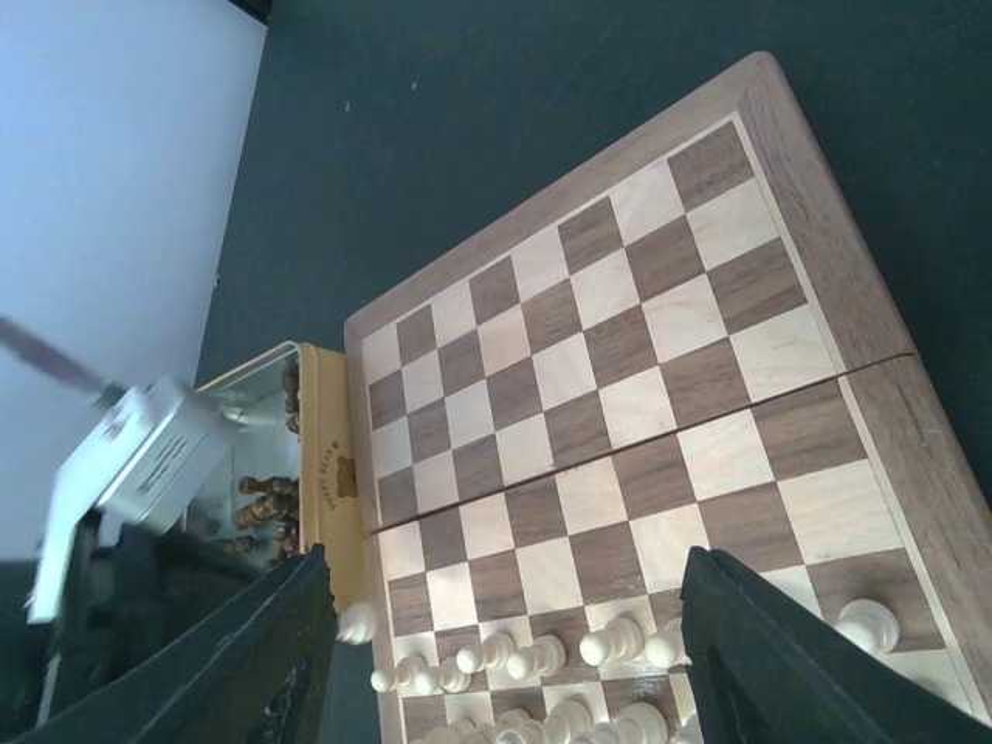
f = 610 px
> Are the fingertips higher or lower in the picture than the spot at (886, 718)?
In the picture, the fingertips appear higher than the spot at (886, 718).
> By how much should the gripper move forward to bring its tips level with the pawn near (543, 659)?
It's 0.104 m.
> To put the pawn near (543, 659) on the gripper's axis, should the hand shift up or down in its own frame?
Go down.
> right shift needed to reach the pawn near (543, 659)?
Yes
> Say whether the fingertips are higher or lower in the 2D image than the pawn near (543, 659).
In the 2D image, the fingertips appear higher than the pawn near (543, 659).
